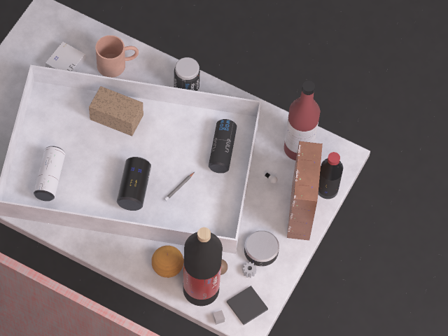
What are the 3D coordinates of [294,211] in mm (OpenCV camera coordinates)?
(168, 105, 3488)

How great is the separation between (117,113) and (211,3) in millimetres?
1166

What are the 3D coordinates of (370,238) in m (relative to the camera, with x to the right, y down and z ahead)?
(0.439, 0.211, 4.372)

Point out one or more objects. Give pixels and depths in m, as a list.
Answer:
- can [134,183]: 3.596 m
- box [304,190]: 3.440 m

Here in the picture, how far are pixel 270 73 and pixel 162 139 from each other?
98.2 centimetres

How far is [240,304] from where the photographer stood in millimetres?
3517

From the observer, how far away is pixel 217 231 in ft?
11.861

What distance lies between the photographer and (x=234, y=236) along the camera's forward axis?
11.842ft

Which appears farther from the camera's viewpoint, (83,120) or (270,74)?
(270,74)

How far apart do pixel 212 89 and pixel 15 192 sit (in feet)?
1.913

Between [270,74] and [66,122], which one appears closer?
[66,122]

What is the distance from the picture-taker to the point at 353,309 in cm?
426.0

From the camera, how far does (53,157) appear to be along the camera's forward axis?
3.638 metres

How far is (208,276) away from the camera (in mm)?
3375

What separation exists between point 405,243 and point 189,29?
1.000 m

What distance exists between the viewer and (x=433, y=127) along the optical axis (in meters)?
4.564

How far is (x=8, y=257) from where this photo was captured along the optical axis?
320.5 centimetres
